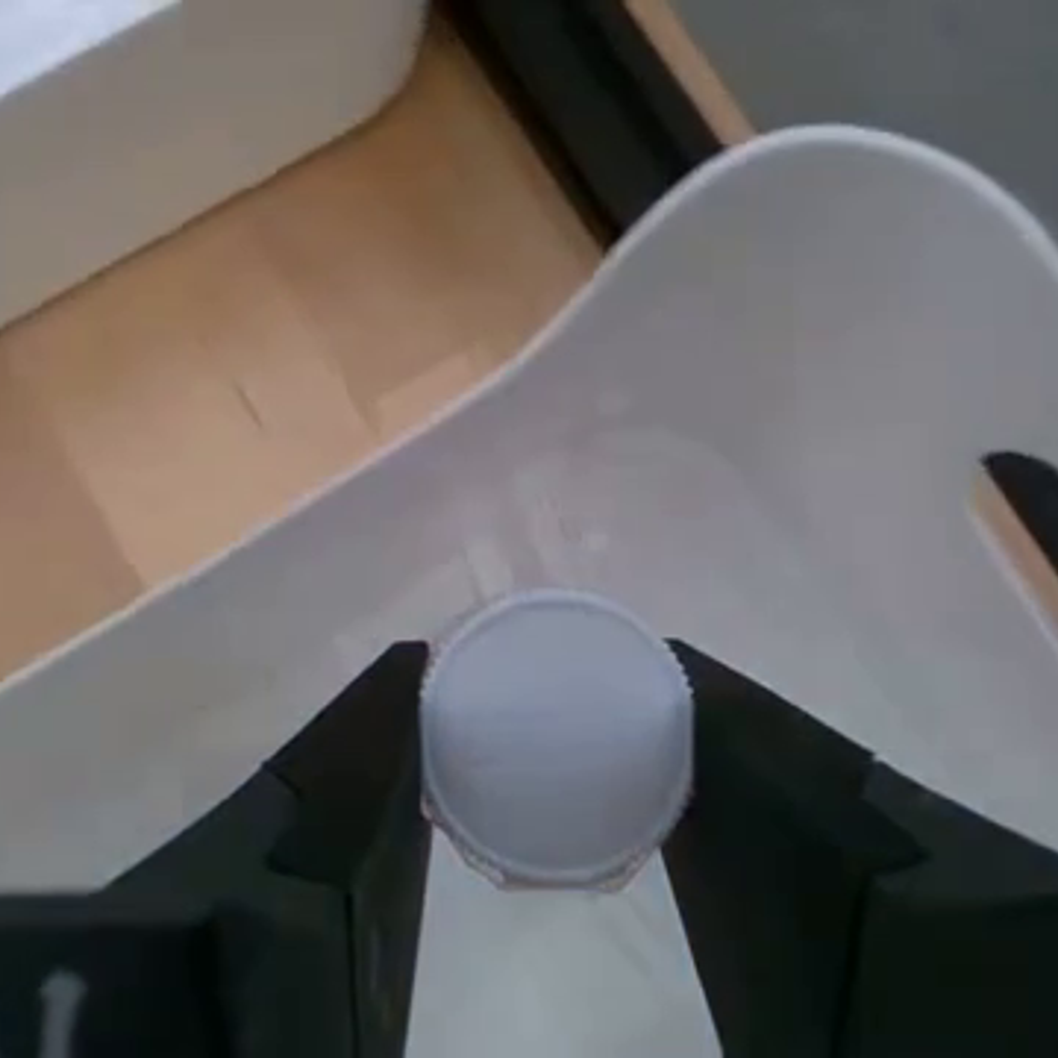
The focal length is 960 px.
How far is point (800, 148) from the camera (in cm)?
9.0
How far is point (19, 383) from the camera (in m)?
0.16
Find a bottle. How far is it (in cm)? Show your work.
Pixel: (551, 739)
Edge pixels: (555, 592), (555, 889)
Apparent size = 889 - 592 = 297 px
Physical size ≈ 2.6 cm
Distance from the camera = focal length × physical size / apparent size = 960 × 2.6 / 297 = 8.4 cm
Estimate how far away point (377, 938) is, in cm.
6.7
